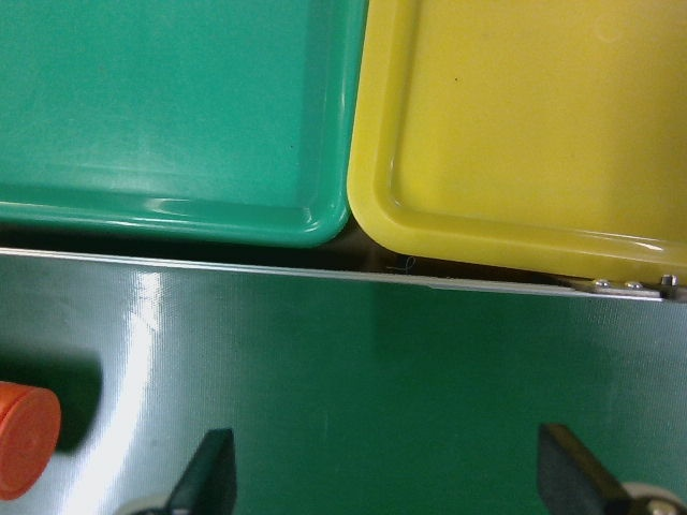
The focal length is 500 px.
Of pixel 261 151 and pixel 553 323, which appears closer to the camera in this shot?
pixel 553 323

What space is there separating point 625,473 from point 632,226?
0.135 m

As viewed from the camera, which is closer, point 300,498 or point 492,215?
point 300,498

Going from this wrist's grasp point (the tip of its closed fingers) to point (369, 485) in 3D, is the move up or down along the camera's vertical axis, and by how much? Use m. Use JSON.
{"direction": "down", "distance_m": 0.047}

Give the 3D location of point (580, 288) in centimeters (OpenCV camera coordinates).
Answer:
(10.5, 1.4, 22.4)

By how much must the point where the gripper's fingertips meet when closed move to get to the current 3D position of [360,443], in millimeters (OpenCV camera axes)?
(-5, 27, 66)

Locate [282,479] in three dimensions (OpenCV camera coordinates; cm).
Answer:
(-2.9, 10.2, 22.9)

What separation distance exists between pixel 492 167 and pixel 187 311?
18.0 cm

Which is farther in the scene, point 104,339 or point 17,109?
point 17,109

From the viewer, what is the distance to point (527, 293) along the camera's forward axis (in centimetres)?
21.9

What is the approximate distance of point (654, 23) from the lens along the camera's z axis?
0.897 feet

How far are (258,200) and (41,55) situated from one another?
0.147m

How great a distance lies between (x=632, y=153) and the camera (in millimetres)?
280

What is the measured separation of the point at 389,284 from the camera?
220mm

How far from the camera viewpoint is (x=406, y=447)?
226 millimetres

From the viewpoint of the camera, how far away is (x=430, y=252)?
10.19 inches

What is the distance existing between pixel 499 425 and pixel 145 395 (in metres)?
0.161

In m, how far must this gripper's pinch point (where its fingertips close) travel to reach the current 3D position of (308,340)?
0.072

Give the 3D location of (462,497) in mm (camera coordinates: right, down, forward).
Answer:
(53, 110, 228)

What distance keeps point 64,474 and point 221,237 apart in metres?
0.134

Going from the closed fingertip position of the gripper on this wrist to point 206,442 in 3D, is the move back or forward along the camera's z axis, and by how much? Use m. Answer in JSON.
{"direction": "back", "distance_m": 0.025}

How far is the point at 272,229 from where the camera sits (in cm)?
26.3

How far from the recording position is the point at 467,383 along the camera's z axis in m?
0.223

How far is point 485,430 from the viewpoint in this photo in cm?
22.5

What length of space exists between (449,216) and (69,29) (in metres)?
0.238
